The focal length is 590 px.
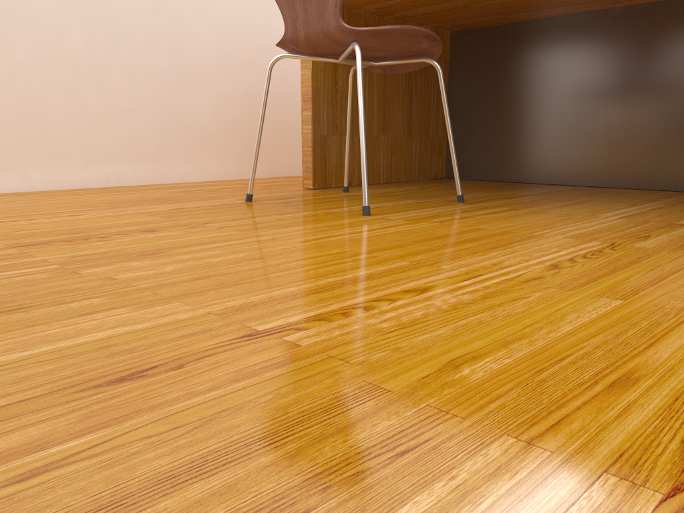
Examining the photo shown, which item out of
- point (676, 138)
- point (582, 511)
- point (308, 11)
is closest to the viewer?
point (582, 511)

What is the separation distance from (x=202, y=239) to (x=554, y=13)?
1.55m

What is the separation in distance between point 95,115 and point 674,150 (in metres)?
1.81

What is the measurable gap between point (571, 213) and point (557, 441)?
3.46 feet

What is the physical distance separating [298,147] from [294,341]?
2.16 meters

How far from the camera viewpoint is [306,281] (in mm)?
672

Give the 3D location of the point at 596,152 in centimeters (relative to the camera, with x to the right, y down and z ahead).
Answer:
(84, -34, 195)

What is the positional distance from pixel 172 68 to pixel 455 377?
1.97 metres

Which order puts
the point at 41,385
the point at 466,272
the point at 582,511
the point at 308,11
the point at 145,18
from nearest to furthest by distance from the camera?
the point at 582,511 < the point at 41,385 < the point at 466,272 < the point at 308,11 < the point at 145,18

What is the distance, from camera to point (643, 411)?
0.35 meters

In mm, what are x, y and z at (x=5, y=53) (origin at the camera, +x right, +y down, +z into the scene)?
(-975, -590, 1717)

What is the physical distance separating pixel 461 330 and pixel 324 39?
1.00 metres

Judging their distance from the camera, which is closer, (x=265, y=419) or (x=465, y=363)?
(x=265, y=419)

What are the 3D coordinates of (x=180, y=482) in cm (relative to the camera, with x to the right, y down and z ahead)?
(-8, 11, 28)

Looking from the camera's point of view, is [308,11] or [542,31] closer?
[308,11]

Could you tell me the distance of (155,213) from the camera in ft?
4.22

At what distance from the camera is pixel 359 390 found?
381mm

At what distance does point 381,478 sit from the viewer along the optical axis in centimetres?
28

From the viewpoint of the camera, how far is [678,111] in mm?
1763

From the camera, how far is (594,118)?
1.94 meters

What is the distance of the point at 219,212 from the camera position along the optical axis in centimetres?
131

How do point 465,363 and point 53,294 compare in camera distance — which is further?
point 53,294

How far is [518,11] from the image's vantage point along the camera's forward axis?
190 cm
